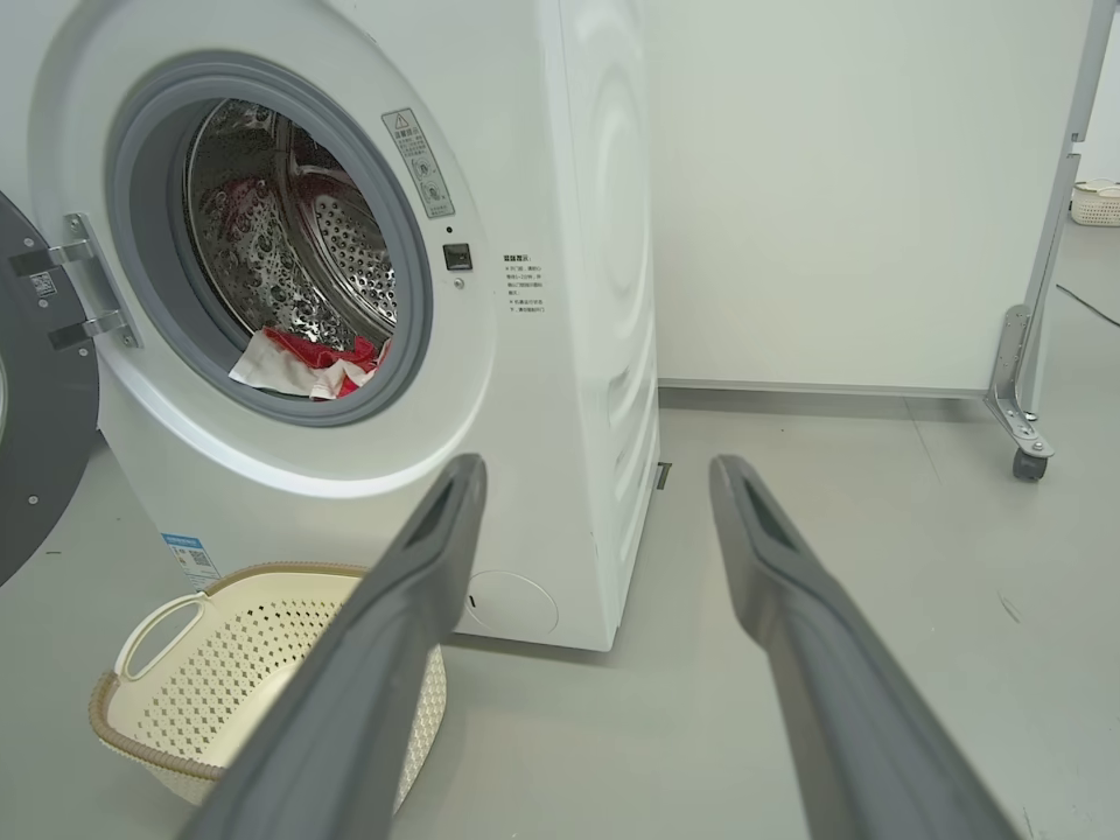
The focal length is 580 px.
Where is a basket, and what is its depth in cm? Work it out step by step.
Pixel: (173, 713)
Edge pixels: (137, 761), (276, 563)
Apparent size = √((276 − 137)² + (761 − 563)²) = 242 px
Actual size ≈ 23.0 cm
Depth = focal length × actual size ÷ apparent size = 580 × 23.0 ÷ 242 = 55.1 cm
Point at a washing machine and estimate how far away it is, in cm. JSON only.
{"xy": [385, 138], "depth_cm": 42.5}
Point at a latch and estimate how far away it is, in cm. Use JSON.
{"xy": [75, 254], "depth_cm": 53.5}
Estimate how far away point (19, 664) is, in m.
0.758
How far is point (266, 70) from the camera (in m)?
0.414
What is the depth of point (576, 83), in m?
0.411
